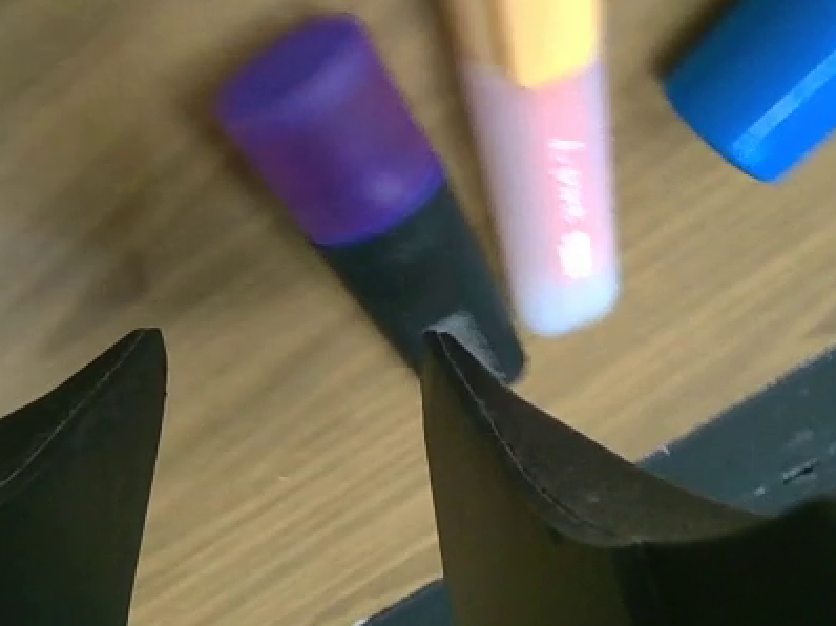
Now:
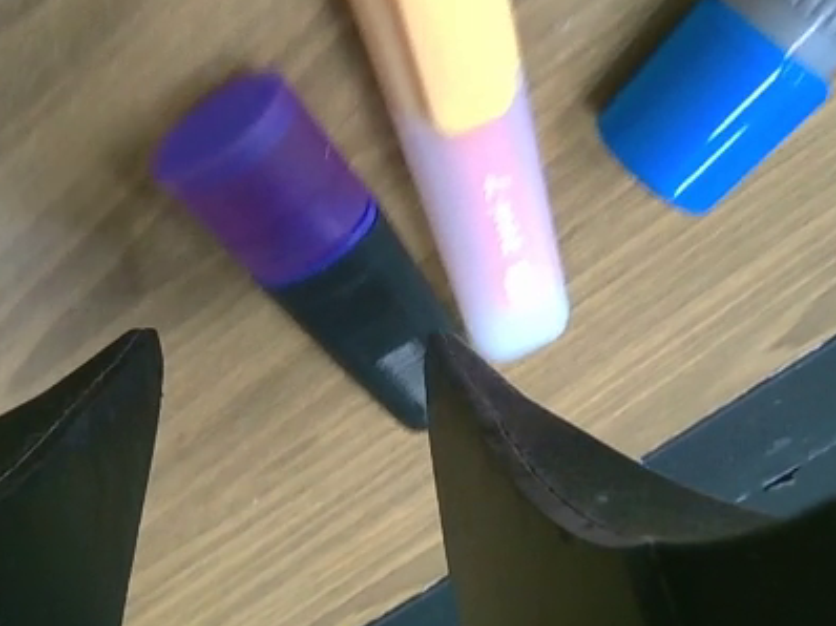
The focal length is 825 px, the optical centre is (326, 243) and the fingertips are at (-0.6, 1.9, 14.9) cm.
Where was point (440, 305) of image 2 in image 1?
[491, 275]
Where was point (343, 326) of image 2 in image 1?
[392, 293]
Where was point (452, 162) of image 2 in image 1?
[522, 118]
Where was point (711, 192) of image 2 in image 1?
[781, 158]
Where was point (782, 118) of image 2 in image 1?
out of view
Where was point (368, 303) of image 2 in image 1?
[420, 269]
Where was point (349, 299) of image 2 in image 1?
[401, 264]
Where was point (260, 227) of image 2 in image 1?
[319, 183]
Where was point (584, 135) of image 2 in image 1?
[647, 103]
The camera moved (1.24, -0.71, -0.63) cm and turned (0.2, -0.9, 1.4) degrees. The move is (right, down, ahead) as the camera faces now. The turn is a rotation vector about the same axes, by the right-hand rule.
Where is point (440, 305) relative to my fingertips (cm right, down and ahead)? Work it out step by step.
Match in image 1: (491, 275)
Lens distortion: small
With the camera's turn undone = (491, 275) rotated by (-0.2, 0.9, -1.4) degrees = (505, 274)
Parallax in x = 505 - 440 = 65 px
Pixels from centre = 505 - 326 = 179 px
Depth = (focal length * move right - pixels from centre * move ahead) / parallax = (825 * 1.24 - 179 * (-0.63)) / 65 = (1023 - (-112.77)) / 65 = 1135.77 / 65 = 17.5 cm
Right of the camera = (x - centre x) * depth / focal length = (440 - 326) * 17.5 / 825 = 2.4 cm
Down from the camera = (y - centre y) * depth / focal length = (305 - 243) * 17.5 / 825 = 1.3 cm
From the fingertips = (right, down, depth) - fingertips = (2.4, 1.3, 17.5) - (-0.6, 1.9, 14.9) = (3.0, -0.6, 2.6) cm
If I closed now, would that point be between the fingertips? no
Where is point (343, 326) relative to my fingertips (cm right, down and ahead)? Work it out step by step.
Match in image 1: (392, 293)
Lens distortion: small
With the camera's turn undone = (392, 293) rotated by (-0.2, 0.9, -1.4) degrees = (406, 294)
Parallax in x = 406 - 343 = 63 px
Pixels from centre = 406 - 326 = 80 px
Depth = (focal length * move right - pixels from centre * move ahead) / parallax = (825 * 1.24 - 80 * (-0.63)) / 63 = (1023 - (-50.4)) / 63 = 1073.4 / 63 = 17.0 cm
Right of the camera = (x - centre x) * depth / focal length = (343 - 326) * 17.0 / 825 = 0.4 cm
Down from the camera = (y - centre y) * depth / focal length = (326 - 243) * 17.0 / 825 = 1.7 cm
From the fingertips = (right, down, depth) - fingertips = (0.4, 1.7, 17.0) - (-0.6, 1.9, 14.9) = (1.0, -0.2, 2.1) cm
If I closed now, would that point be between the fingertips? maybe
